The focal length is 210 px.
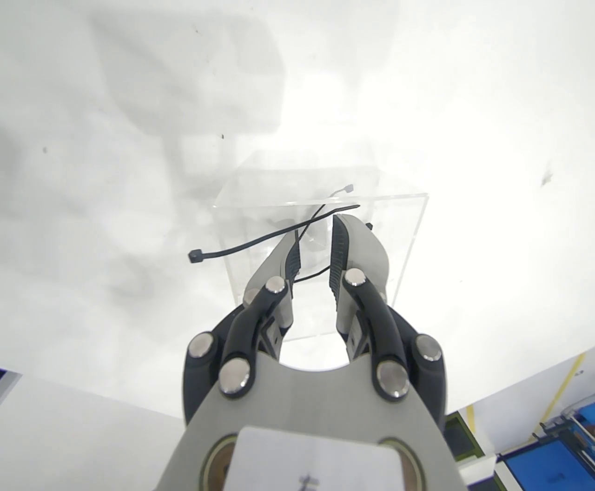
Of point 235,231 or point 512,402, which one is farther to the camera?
point 512,402

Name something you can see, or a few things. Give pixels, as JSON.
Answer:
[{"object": "black zip tie", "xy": [253, 243]}, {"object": "clear box", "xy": [404, 242]}]

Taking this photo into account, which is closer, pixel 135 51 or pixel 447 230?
pixel 135 51

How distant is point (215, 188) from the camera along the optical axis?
11.5 cm

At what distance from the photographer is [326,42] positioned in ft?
0.30

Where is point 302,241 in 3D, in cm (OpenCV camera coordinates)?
(-0.9, 0.8, 14.4)

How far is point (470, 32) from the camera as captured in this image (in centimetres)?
10.2

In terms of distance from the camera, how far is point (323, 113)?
10.7cm

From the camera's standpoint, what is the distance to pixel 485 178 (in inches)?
5.81

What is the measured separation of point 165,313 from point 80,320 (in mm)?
51

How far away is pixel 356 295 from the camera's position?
3.16 inches

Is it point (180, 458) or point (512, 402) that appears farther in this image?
point (512, 402)

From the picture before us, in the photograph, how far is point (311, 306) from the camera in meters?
0.18

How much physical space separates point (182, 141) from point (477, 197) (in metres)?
0.20

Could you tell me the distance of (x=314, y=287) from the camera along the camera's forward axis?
0.17m

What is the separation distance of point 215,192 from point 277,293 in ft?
0.23

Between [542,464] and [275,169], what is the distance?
239.15 inches

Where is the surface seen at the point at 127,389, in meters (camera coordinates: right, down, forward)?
(-0.171, 0.146, 0.189)
